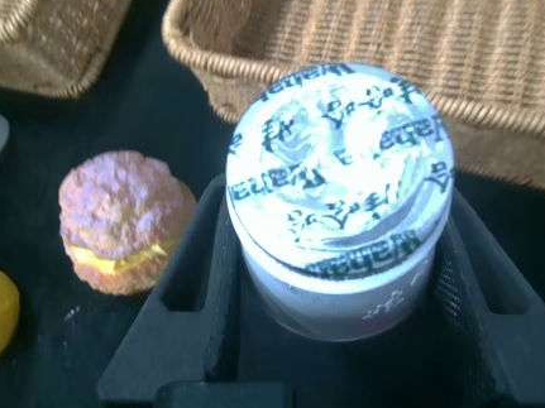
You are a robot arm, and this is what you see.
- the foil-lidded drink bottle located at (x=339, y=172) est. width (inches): 2
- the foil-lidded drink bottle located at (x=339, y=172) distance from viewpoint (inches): 3
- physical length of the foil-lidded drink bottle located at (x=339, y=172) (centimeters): 7
